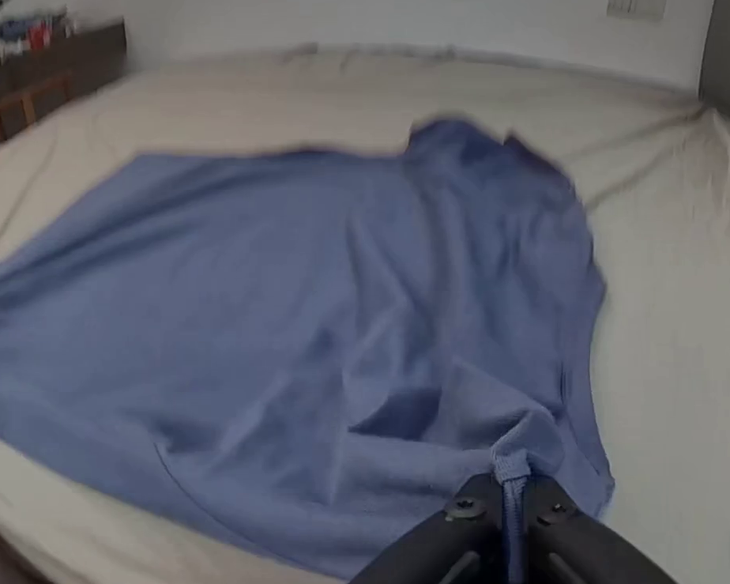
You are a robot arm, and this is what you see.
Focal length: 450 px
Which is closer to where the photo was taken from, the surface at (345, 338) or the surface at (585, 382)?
surface at (585, 382)
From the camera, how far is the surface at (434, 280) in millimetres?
323
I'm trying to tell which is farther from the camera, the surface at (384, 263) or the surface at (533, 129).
surface at (533, 129)
